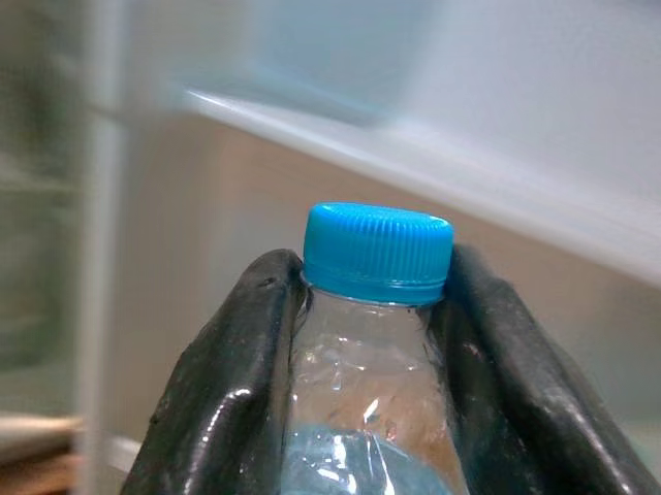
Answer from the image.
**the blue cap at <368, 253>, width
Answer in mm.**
About 18 mm

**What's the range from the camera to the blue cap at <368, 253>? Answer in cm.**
About 7.8 cm

